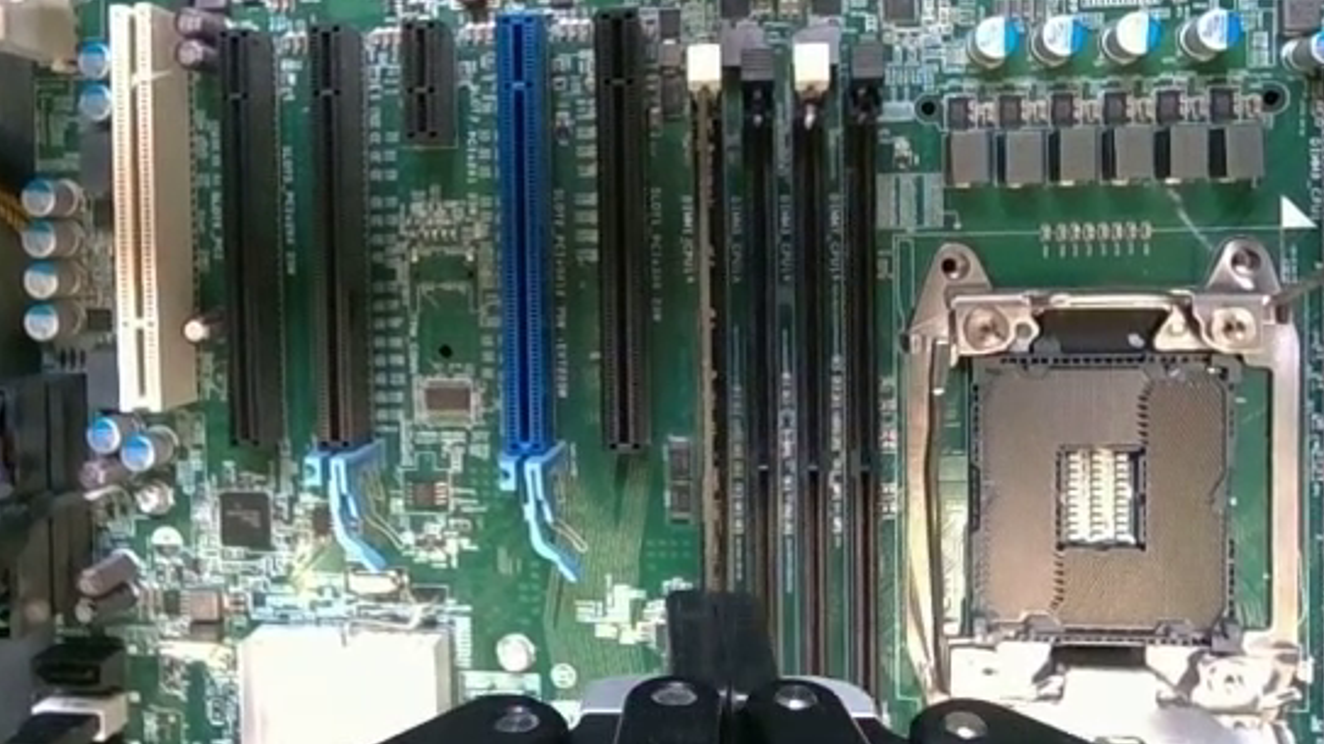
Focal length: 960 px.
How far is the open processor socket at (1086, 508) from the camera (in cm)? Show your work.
True size ~ 7.7 cm
Edge pixels: (906, 511), (1299, 505)
Apparent size = sqrt((1299 - 906)**2 + (511 - 505)**2) = 393 px
Depth = focal length * true size / apparent size = 960 * 7.7 / 393 = 18.8 cm
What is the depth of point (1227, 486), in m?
0.190
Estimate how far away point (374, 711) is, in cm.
20.6
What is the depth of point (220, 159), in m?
0.204
